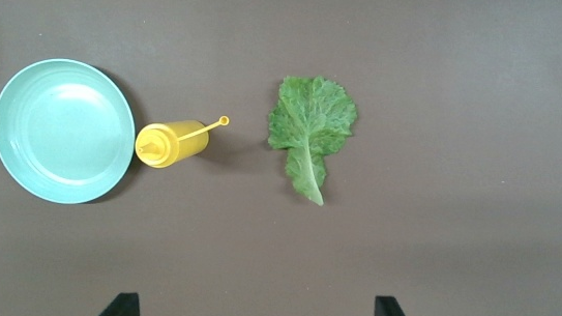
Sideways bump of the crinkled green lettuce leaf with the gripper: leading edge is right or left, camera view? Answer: right
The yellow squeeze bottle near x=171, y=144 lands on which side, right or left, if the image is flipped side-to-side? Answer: right
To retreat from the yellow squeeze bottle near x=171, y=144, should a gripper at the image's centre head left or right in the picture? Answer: right
